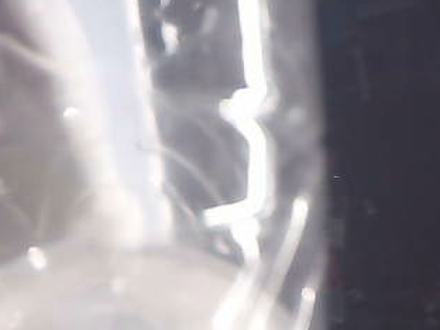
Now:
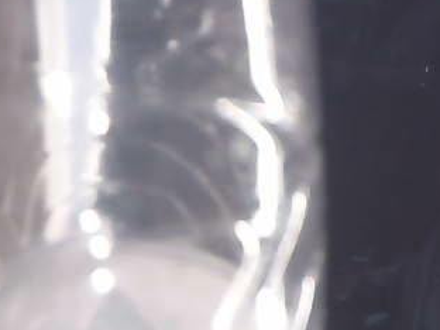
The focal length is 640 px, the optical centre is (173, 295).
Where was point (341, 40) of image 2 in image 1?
[390, 55]
